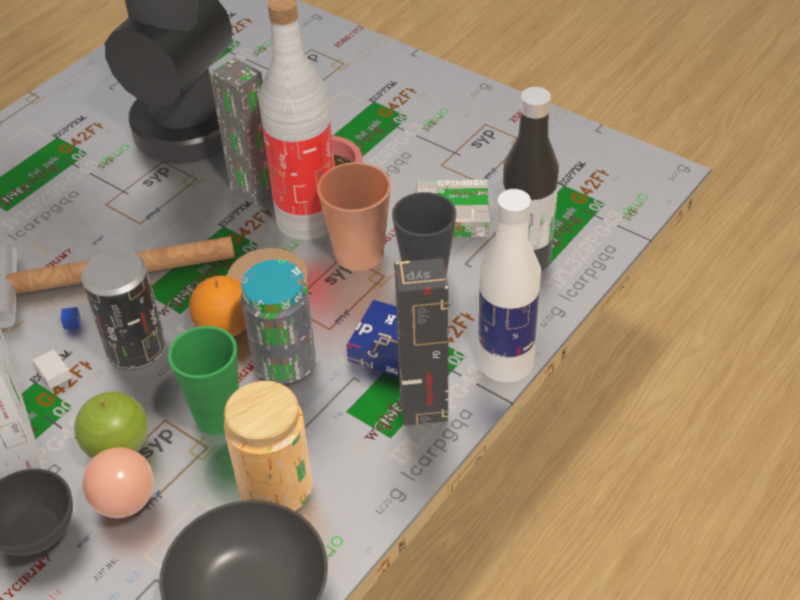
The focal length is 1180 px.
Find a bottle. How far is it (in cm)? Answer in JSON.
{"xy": [535, 170], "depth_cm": 124.1}
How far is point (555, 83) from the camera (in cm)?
295.7
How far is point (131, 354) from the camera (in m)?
1.25
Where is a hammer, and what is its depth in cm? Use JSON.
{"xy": [73, 270], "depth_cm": 134.3}
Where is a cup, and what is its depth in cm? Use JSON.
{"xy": [424, 220], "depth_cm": 133.5}
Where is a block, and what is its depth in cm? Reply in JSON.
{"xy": [52, 368], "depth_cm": 125.4}
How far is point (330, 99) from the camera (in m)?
1.58
